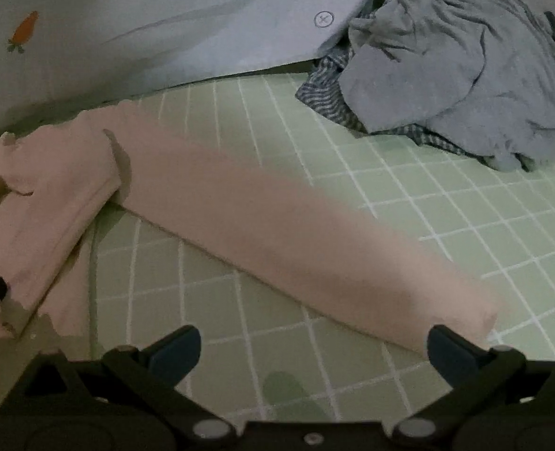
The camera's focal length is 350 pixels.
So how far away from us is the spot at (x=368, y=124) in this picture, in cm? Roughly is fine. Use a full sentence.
The spot at (x=368, y=124) is at a depth of 32 cm.
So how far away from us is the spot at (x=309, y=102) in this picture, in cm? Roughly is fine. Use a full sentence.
The spot at (x=309, y=102) is at a depth of 41 cm.
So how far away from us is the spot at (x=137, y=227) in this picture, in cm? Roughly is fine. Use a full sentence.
The spot at (x=137, y=227) is at a depth of 27 cm.
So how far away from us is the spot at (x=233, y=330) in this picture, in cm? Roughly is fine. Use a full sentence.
The spot at (x=233, y=330) is at a depth of 20 cm.
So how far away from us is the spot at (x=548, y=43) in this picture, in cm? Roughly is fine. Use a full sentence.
The spot at (x=548, y=43) is at a depth of 32 cm.
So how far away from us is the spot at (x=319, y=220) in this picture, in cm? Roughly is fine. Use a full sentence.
The spot at (x=319, y=220) is at a depth of 27 cm.
